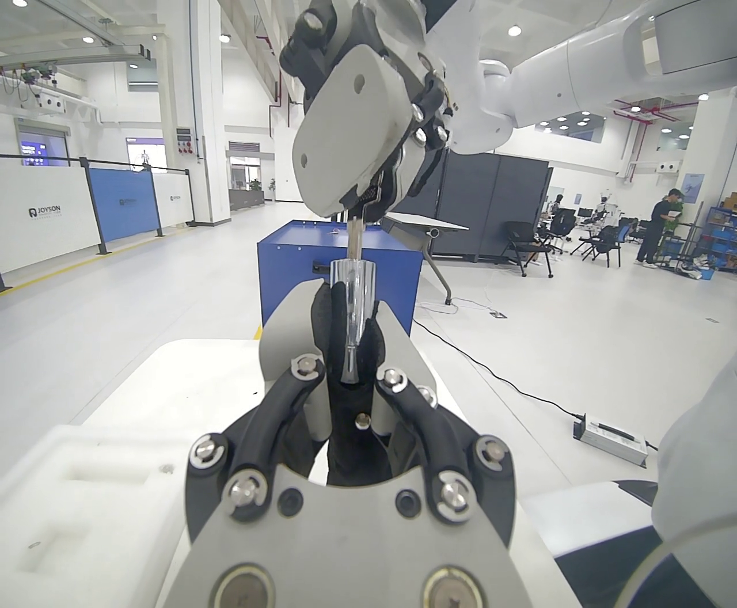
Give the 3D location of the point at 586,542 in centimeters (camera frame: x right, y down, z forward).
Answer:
(46.3, 46.2, 49.2)

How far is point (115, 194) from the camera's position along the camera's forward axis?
366.9 cm

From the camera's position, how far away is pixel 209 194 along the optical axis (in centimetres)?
509.1

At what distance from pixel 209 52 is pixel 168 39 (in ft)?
2.06

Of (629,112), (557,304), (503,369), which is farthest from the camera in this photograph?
(629,112)

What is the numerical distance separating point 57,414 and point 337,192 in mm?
1710

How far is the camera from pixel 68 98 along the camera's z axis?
4247 millimetres

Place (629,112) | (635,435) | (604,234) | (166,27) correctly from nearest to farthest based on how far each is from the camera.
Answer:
(635,435)
(166,27)
(604,234)
(629,112)

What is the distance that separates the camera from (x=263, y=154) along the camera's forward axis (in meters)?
6.41

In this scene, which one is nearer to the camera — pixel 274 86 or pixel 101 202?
pixel 101 202

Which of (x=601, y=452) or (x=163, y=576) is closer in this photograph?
(x=163, y=576)

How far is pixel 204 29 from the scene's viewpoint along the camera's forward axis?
155.90 inches

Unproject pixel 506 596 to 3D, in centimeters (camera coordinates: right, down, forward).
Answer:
(2.7, 5.0, 4.4)

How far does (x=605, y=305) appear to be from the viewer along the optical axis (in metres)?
2.95

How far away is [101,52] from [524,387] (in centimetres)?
737.9

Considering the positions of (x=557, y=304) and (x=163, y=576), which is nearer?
(x=163, y=576)

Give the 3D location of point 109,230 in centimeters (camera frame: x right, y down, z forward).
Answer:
(-338.0, -109.3, 364.8)

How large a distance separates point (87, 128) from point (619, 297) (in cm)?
894.7

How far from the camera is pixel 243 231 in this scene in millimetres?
5570

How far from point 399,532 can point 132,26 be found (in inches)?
270.04

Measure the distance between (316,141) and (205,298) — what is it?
2627 mm

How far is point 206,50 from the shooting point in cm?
414.4

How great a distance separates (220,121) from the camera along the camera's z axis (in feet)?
16.13
